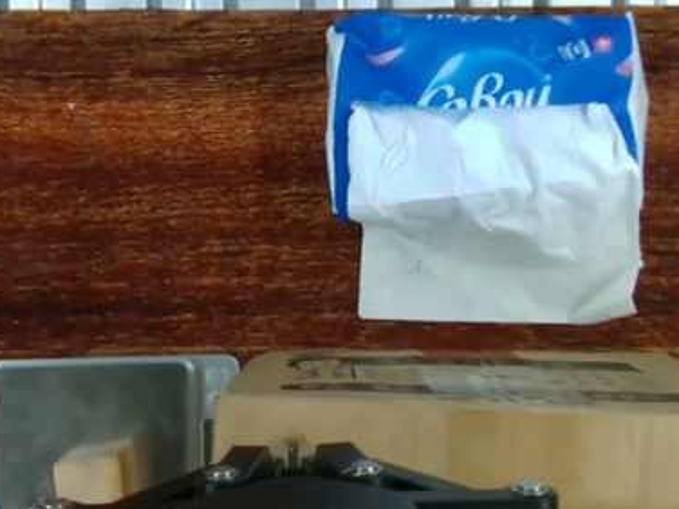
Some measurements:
Q1. distance camera the point at (595,358)
A1. ~405 mm.

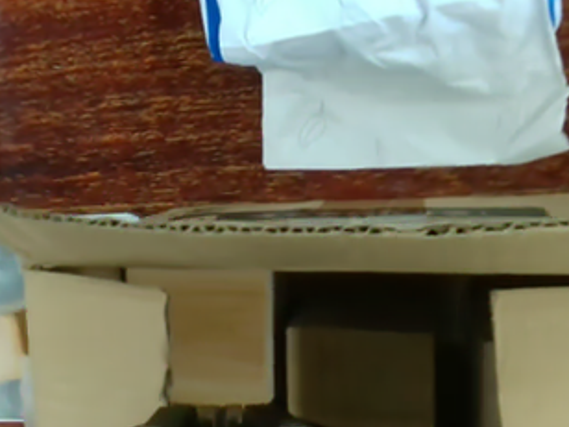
Q2. distance camera the point at (156,104)
A2. ~410 mm.

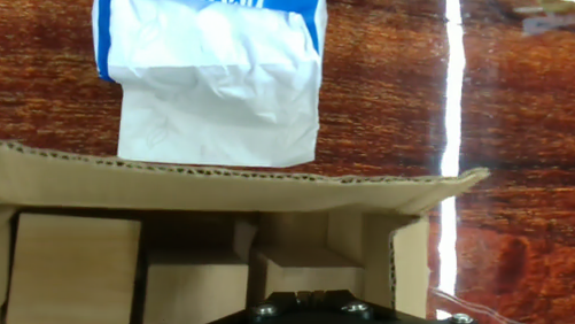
Q3. distance camera the point at (170,38)
A3. ~323 mm.

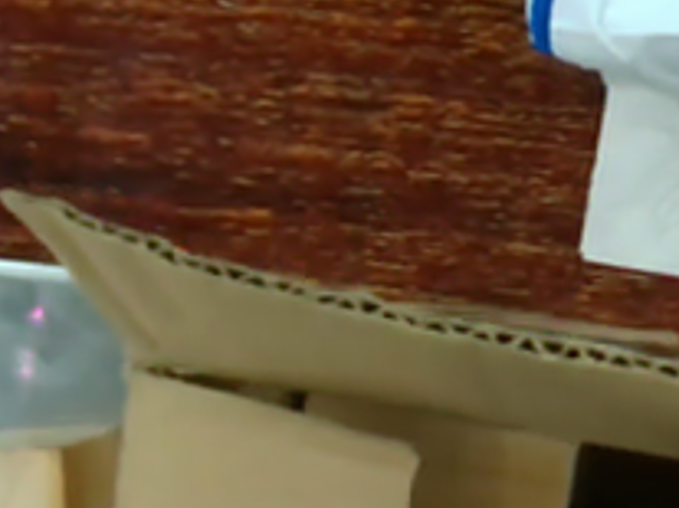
Q4. distance camera the point at (309,8)
A4. ~409 mm.

